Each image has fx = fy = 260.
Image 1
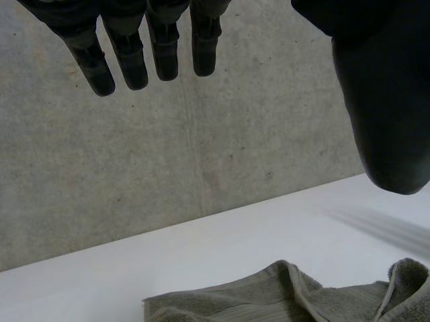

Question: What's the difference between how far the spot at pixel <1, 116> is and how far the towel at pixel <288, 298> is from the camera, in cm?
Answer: 18.1 cm.

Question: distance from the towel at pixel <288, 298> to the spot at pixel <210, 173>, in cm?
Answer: 40.9 cm.

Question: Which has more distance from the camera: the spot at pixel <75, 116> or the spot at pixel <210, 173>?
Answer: The spot at pixel <210, 173>.

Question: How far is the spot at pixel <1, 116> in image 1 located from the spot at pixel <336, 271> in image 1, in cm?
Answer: 69.4 cm.

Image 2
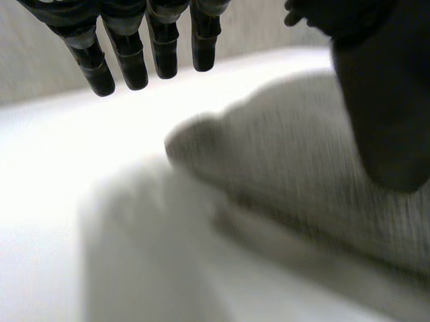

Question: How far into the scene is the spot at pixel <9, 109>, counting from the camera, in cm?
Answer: 52.8 cm.

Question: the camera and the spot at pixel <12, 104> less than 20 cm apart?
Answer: No.

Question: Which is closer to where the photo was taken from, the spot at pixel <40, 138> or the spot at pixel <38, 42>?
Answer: The spot at pixel <40, 138>.

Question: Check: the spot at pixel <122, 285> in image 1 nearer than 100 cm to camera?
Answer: Yes.

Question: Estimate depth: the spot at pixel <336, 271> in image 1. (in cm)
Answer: 42.3 cm.

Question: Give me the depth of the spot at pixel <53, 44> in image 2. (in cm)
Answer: 57.0 cm.

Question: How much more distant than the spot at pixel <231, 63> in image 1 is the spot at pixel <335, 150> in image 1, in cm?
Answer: 16.8 cm.

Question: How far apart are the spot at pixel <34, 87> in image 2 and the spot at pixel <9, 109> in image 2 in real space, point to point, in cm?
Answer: 8.2 cm.

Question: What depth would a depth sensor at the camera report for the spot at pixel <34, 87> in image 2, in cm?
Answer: 58.1 cm.

